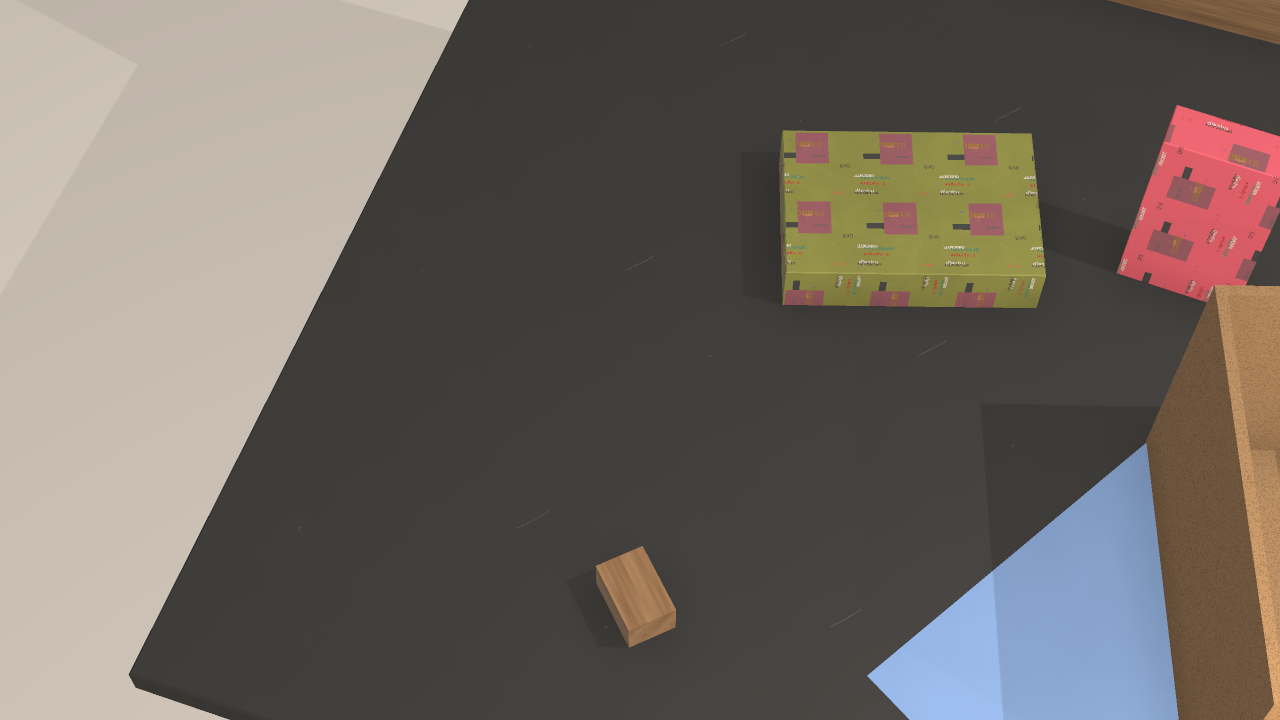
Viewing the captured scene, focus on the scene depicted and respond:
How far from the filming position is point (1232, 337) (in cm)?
138.3

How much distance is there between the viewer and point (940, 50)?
5.867ft

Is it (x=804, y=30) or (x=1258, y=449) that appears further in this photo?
(x=804, y=30)

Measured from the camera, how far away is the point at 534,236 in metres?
1.689

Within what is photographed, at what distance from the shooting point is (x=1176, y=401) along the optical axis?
1.502 m

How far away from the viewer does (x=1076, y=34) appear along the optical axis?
1797 millimetres

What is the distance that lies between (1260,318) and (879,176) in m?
0.353

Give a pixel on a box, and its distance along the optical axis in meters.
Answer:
(910, 219), 1.640 meters

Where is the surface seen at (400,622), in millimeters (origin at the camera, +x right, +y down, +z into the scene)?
(-175, 191, 1516)

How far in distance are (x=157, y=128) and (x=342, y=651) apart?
133.3 cm

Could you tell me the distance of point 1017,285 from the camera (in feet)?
5.333

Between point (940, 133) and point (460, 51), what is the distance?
41.9 centimetres

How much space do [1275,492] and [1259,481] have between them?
0.046 feet

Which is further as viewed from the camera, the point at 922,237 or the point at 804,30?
the point at 804,30

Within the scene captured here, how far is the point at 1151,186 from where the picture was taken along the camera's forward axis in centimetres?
156.7

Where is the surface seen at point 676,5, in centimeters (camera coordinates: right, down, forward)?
(3.2, -30.9, 181.4)

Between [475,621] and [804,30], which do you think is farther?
[804,30]

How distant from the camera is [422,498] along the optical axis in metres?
1.568
